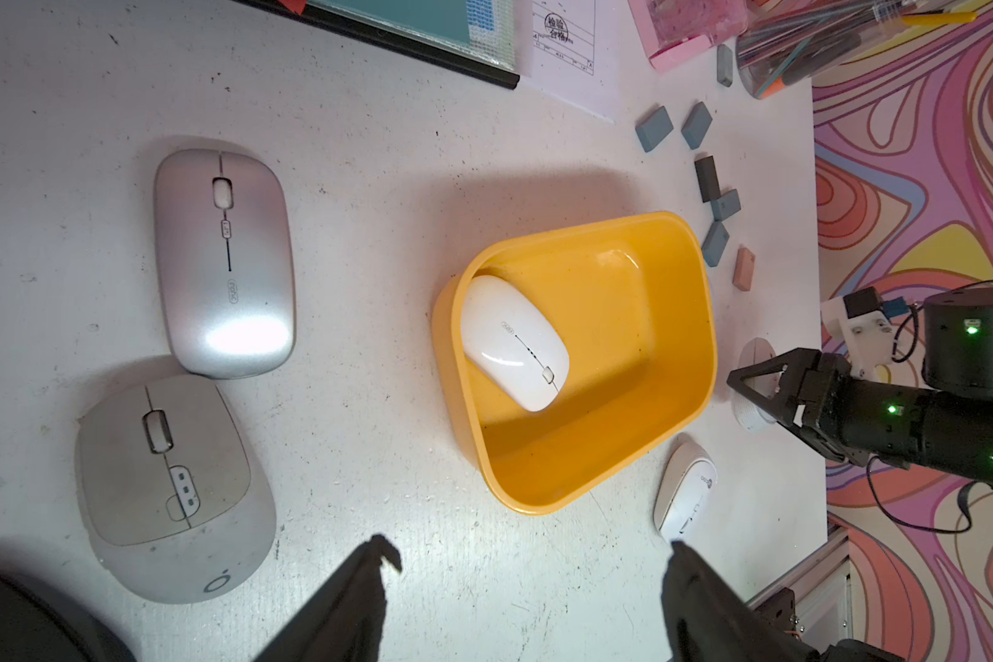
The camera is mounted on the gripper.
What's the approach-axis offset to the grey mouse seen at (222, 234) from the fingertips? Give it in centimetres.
14.4 cm
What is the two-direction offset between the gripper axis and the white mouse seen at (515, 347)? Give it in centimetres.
left 0.5 cm / down 5.0 cm
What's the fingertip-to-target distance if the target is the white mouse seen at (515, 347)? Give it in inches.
7.8 in
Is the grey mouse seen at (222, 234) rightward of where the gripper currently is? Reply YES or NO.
NO
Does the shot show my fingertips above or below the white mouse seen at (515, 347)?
below
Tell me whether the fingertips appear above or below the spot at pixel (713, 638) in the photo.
above
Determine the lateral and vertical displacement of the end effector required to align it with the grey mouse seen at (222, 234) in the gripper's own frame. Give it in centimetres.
left 15.0 cm / up 3.6 cm
